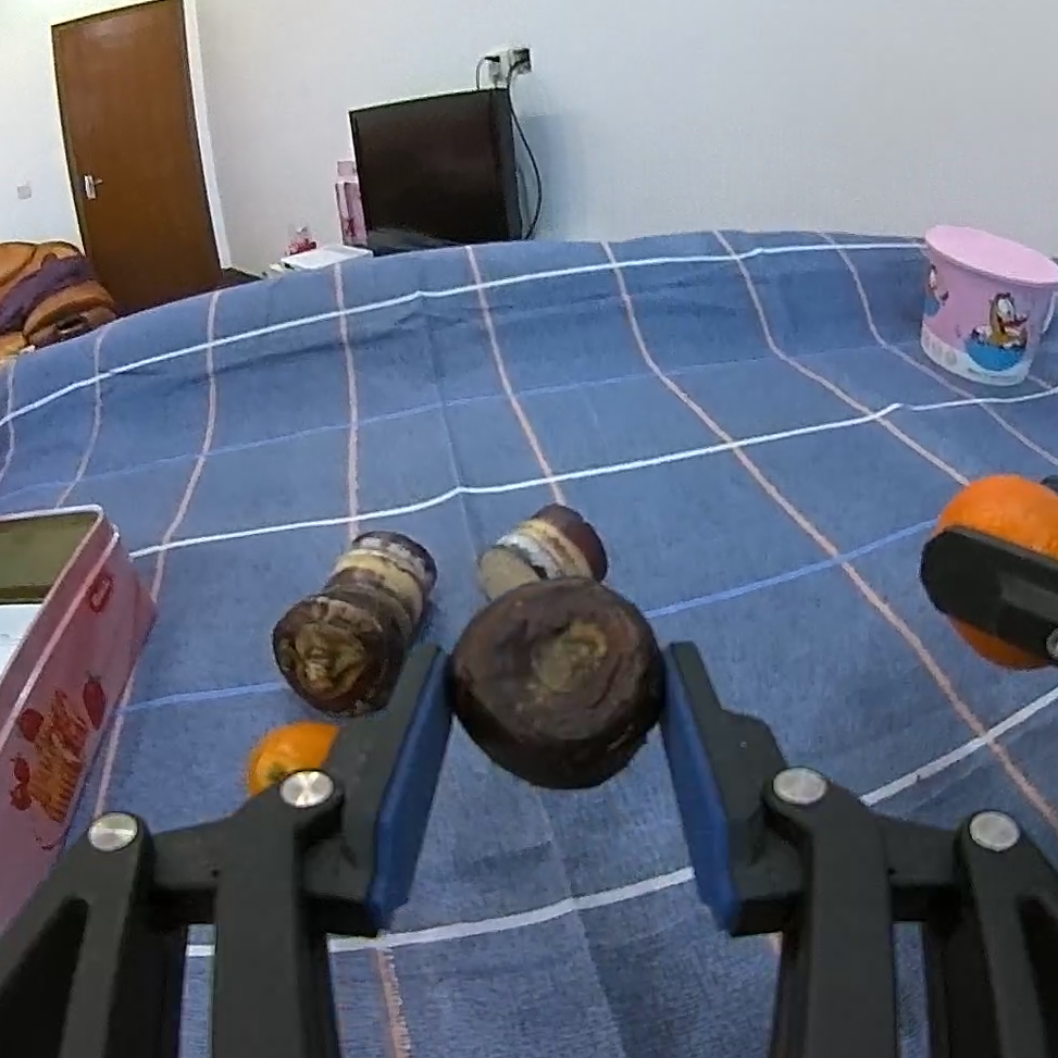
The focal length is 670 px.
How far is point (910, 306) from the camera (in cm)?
43.7
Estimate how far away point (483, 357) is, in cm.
39.1
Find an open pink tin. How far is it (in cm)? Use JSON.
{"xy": [29, 730], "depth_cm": 14.1}
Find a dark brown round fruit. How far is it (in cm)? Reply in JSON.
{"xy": [559, 697], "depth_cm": 10.6}
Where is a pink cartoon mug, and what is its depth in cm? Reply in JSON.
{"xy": [986, 311], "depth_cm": 34.5}
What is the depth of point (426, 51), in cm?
170.1
